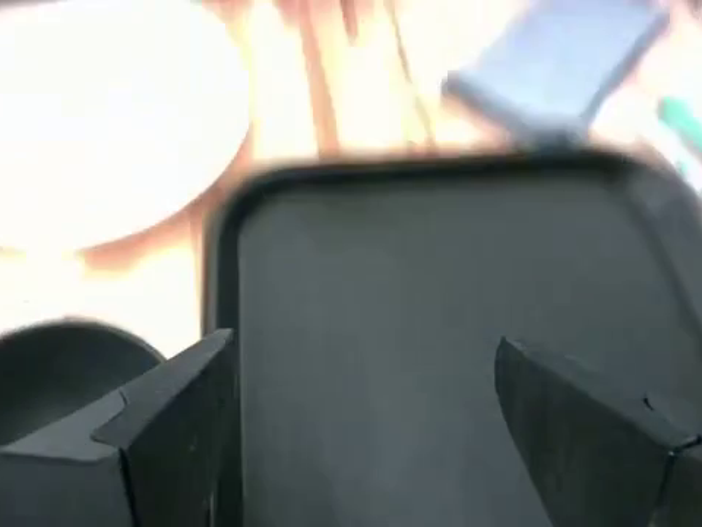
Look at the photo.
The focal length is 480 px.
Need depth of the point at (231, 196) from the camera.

approximately 41.5 cm

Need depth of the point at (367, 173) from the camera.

approximately 43.4 cm

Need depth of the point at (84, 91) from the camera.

approximately 50.0 cm

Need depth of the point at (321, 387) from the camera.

approximately 32.9 cm

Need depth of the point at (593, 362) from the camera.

approximately 34.3 cm

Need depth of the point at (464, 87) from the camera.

approximately 50.2 cm

